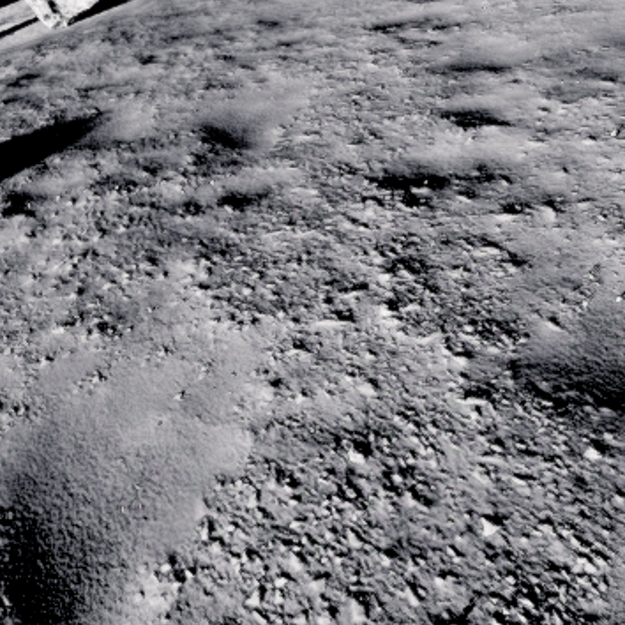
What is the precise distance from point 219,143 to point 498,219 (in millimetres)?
3069

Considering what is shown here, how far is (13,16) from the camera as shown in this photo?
38.3 metres

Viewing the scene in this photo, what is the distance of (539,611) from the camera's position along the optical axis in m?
1.84

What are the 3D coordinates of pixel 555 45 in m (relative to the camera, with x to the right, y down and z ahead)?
(2.43, -2.68, 5.23)

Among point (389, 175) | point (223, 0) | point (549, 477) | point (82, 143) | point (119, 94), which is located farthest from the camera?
point (223, 0)

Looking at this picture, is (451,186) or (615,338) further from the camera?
(451,186)

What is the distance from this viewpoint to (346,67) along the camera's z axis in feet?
20.4

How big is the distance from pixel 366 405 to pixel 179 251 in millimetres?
2079

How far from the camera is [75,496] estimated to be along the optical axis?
9.02 ft

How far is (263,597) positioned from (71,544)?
36.3 inches

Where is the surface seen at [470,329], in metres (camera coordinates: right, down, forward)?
(0.81, 0.08, 2.81)

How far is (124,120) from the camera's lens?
6.59 m

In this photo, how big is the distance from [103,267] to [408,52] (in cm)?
413

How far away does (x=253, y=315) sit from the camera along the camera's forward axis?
337 cm

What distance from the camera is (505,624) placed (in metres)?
1.85

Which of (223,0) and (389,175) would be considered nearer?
(389,175)

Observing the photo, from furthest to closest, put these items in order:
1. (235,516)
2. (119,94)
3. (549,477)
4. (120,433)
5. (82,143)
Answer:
(119,94) → (82,143) → (120,433) → (235,516) → (549,477)

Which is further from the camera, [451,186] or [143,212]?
[143,212]

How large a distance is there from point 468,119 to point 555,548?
3.57 m

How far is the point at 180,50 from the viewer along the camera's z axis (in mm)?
8514

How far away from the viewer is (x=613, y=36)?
5026 millimetres

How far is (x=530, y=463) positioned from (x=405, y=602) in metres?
0.71

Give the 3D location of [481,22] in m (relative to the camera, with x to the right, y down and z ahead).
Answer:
(2.00, -3.45, 6.27)
